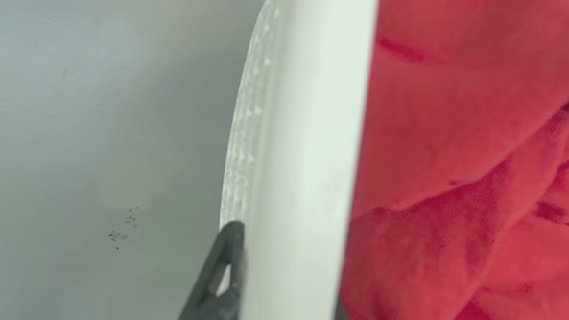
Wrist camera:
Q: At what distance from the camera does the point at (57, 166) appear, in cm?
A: 33.8
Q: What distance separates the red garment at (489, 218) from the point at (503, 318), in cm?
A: 3.2
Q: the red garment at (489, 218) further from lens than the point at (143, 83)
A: no
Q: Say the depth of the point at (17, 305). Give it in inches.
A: 13.1
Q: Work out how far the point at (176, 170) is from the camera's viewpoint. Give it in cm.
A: 37.5
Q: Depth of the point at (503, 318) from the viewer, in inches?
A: 5.0
